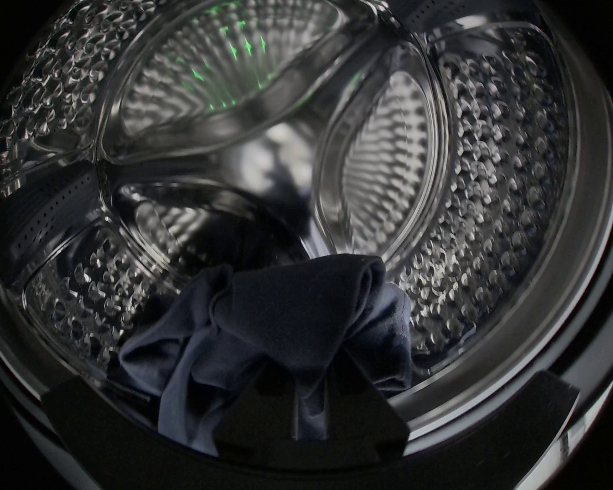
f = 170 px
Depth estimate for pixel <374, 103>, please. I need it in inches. Maybe 5.9in.
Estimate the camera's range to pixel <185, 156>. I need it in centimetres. The depth is 14.6cm.
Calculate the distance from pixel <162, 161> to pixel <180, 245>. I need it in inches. Around 5.0in, point to point.
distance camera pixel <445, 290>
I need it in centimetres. Roughly 19.1cm from the viewpoint.
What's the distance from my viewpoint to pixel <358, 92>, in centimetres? Somewhere near 13.2cm.
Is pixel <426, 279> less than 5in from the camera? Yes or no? No
